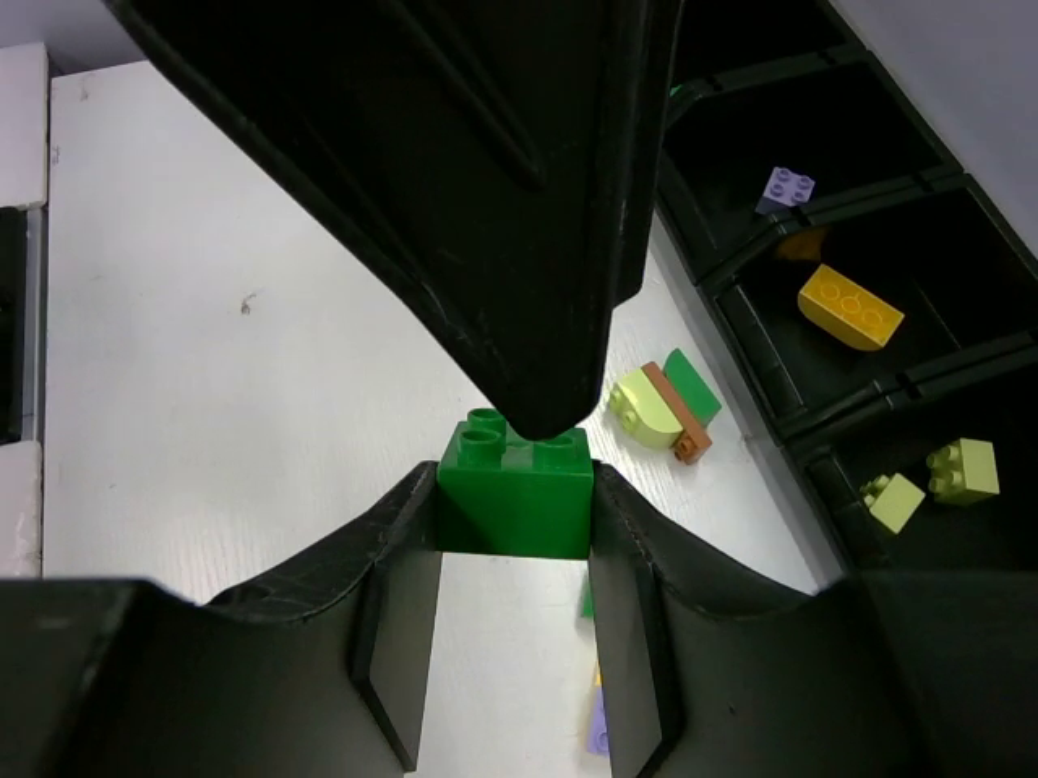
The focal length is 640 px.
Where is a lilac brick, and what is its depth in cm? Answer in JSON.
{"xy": [596, 736], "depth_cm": 31.8}
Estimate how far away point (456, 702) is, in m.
0.35
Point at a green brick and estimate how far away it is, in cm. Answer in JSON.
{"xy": [513, 498], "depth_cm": 12.8}
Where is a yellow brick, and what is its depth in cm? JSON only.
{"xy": [845, 308], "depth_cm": 42.4}
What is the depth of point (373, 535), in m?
0.10
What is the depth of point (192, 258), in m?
0.47
